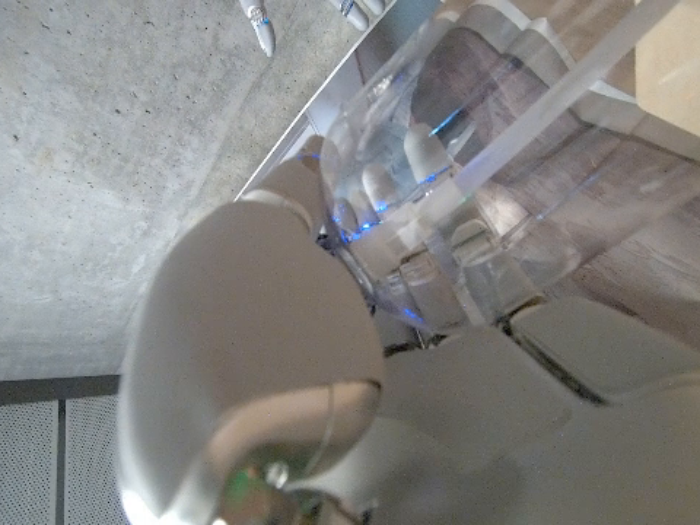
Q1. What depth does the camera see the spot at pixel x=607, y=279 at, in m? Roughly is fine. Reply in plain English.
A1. The z-distance from the camera to the spot at pixel x=607, y=279 is 0.43 m.

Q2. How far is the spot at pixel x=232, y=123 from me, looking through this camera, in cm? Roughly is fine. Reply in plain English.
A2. The z-distance from the camera to the spot at pixel x=232, y=123 is 83 cm.

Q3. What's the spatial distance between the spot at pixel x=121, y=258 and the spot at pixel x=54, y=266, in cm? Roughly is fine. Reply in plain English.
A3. The vector from the spot at pixel x=121, y=258 to the spot at pixel x=54, y=266 has a length of 15 cm.

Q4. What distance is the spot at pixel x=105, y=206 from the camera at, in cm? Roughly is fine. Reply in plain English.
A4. The range from the camera to the spot at pixel x=105, y=206 is 82 cm.

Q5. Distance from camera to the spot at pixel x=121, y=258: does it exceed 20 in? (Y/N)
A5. Y

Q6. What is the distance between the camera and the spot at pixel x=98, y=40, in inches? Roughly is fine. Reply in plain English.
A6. The depth of the spot at pixel x=98, y=40 is 24 in.

